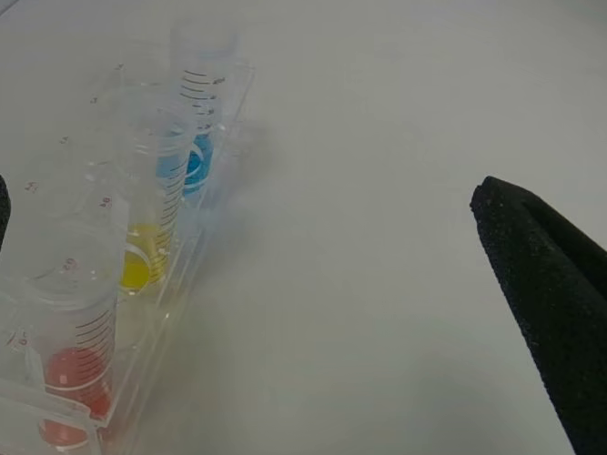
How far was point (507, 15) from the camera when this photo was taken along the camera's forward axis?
62.0 centimetres

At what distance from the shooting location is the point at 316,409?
27.9cm

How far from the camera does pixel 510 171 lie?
1.422ft

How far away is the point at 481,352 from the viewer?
31.9 centimetres

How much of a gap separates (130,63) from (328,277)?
0.26 m

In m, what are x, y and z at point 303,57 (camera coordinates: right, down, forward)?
(-0.001, -0.146, 0.511)

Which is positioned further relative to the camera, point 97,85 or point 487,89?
point 487,89

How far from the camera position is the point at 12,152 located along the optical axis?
36.9 centimetres

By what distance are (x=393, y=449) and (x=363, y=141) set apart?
0.23m

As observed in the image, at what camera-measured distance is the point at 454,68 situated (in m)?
0.53

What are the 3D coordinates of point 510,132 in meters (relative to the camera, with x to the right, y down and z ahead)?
(0.151, -0.071, 0.469)

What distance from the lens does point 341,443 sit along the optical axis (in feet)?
0.89

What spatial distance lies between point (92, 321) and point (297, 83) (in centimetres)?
33.5

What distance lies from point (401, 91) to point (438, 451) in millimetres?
300

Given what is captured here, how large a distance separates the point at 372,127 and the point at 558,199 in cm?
13.0

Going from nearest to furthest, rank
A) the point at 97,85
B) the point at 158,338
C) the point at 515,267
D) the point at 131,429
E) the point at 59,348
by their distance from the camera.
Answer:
the point at 515,267 < the point at 59,348 < the point at 131,429 < the point at 158,338 < the point at 97,85

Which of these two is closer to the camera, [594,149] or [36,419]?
[36,419]

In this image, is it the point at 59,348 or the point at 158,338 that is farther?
the point at 158,338

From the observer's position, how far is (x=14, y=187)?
1.139 ft

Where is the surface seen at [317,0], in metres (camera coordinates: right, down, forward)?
(0.012, -0.228, 0.595)

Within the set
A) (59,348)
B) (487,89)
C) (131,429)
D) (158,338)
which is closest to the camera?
(59,348)

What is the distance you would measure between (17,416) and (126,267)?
81mm

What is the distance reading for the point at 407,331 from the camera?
0.32m
